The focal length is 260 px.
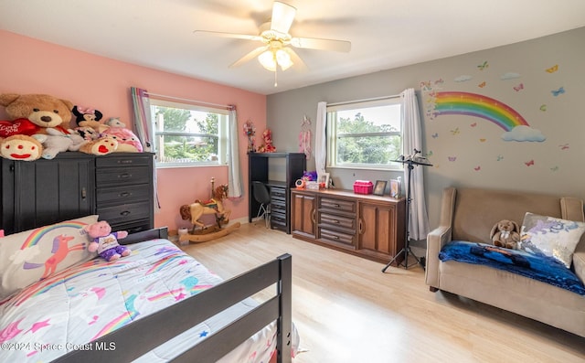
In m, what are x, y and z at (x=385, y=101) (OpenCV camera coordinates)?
(1.26, -1.10, 3.51)

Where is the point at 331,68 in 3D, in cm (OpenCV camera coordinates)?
(51, -149, 340)

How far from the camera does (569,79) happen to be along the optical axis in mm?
2408

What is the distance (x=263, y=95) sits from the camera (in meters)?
5.02

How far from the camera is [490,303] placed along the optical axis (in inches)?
82.7

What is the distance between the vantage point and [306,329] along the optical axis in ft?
6.44

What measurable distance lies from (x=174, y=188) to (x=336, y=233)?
246 cm

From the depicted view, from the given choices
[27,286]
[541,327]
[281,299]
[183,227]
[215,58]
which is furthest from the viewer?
[183,227]

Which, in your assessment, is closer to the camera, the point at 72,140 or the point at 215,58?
the point at 72,140

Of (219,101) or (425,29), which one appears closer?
(425,29)

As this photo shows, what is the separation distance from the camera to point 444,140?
3082mm

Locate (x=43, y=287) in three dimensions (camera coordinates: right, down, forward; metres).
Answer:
(-1.57, 0.67, 1.62)

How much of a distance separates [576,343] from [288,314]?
2.16m

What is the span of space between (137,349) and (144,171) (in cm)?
256

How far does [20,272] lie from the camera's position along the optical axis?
1.66 meters

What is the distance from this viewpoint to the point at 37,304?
1.44 m

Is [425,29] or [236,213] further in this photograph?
[236,213]

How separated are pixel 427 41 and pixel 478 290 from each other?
2.36 m

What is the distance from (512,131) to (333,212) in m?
2.17

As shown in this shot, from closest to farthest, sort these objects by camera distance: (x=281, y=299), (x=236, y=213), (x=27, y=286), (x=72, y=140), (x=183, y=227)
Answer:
(x=281, y=299), (x=27, y=286), (x=72, y=140), (x=183, y=227), (x=236, y=213)

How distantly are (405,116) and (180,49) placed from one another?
2.76 meters

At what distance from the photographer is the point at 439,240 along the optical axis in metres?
2.38

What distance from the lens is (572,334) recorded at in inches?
75.5
